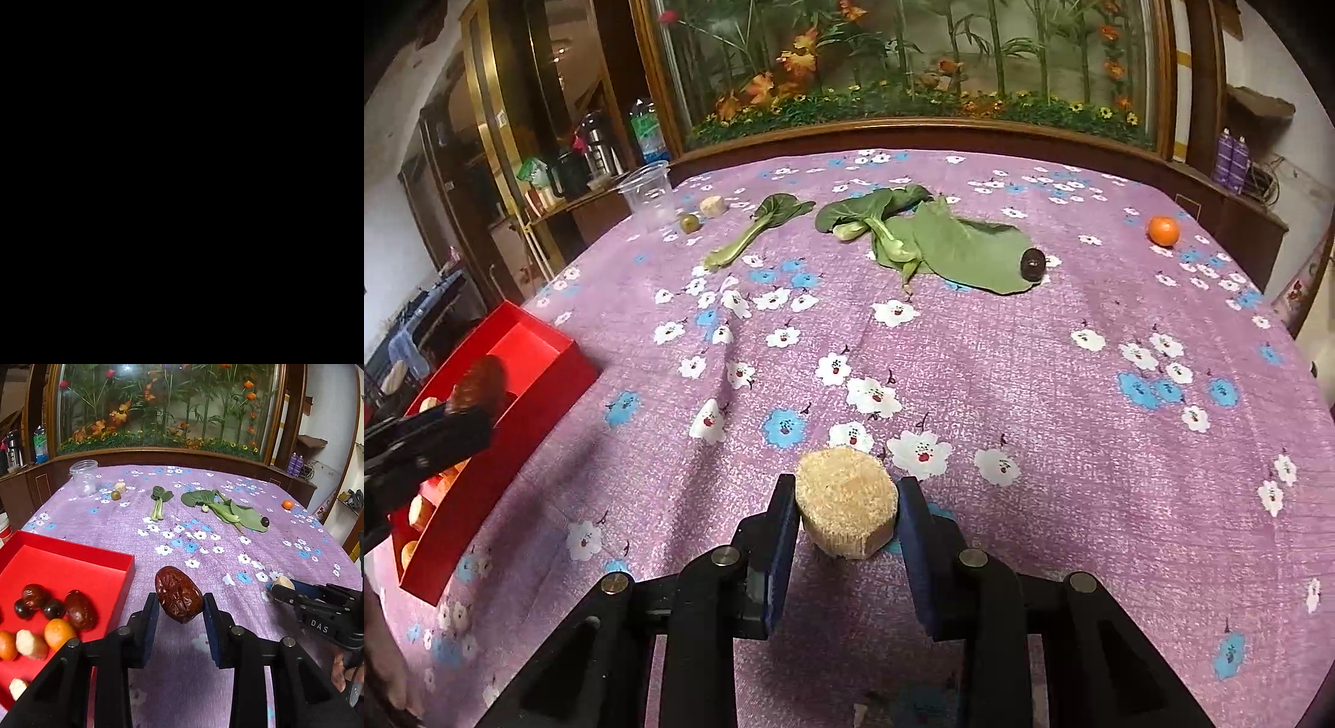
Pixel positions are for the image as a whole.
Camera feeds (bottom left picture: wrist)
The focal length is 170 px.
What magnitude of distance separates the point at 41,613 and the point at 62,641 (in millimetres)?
67

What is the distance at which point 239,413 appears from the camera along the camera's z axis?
3.418ft

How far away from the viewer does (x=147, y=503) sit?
37.9 cm

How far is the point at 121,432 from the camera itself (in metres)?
1.03

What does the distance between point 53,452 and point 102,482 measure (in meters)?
1.04

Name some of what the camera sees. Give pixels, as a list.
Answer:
- bottle (40,445)

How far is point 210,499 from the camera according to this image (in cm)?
39.5

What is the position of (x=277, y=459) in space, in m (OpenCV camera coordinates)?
(0.929, -0.849, 1.339)

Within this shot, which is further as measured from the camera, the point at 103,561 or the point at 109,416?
the point at 109,416

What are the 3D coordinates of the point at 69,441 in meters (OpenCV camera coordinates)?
(-0.877, -0.833, 0.948)

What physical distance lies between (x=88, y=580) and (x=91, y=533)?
4.41 inches

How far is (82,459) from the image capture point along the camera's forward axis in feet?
3.32

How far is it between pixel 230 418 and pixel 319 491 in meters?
1.09

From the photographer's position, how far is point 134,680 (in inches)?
4.78

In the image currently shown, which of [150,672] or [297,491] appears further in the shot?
[297,491]

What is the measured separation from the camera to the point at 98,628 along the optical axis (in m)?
0.15

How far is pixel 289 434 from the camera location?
1123 mm

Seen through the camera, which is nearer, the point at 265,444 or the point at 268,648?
the point at 268,648
